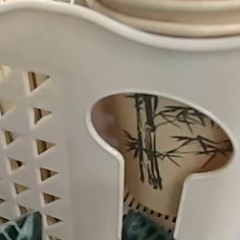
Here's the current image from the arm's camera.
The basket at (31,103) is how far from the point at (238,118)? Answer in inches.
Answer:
about 2.9 inches
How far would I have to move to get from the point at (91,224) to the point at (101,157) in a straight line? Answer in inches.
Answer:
about 1.7 inches
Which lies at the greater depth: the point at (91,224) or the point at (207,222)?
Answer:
the point at (91,224)
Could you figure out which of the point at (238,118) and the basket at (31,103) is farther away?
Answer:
the basket at (31,103)
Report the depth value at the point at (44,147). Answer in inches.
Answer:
about 6.9 inches
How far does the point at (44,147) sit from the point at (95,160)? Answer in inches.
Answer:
about 1.0 inches
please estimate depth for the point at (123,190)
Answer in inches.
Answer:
about 7.1 inches
